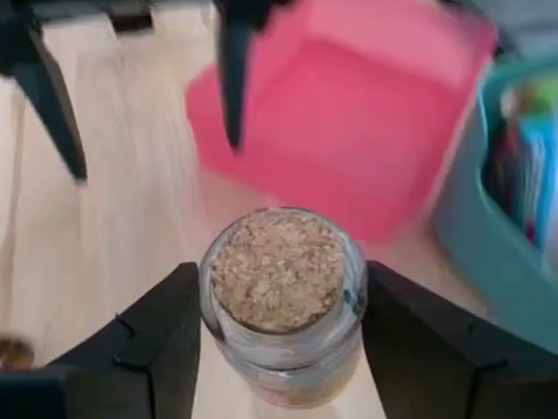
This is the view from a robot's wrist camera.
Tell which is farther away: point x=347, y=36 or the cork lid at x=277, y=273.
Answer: Point x=347, y=36 is more distant.
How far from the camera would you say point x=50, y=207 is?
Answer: Around 0.321 meters.
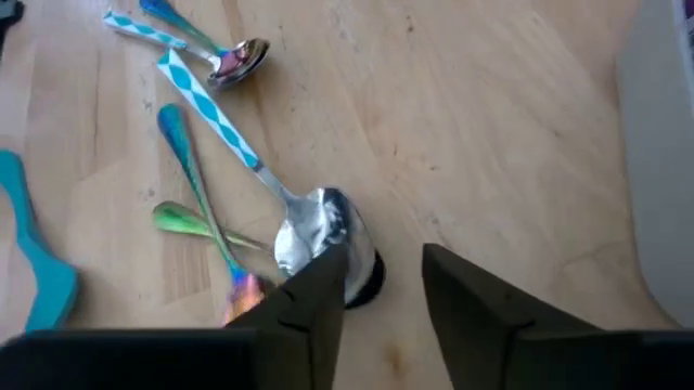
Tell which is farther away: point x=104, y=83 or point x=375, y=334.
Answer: Point x=104, y=83 is more distant.
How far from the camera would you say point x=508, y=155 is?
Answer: Around 0.142 meters.
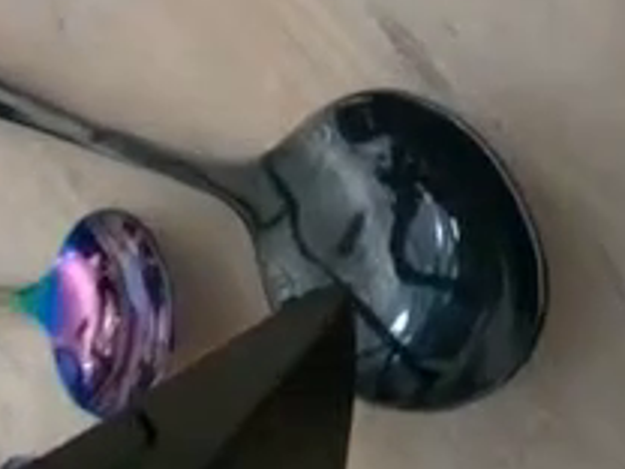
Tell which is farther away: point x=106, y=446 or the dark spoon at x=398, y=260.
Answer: The dark spoon at x=398, y=260 is more distant.
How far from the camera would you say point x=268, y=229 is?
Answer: Around 0.137 meters.
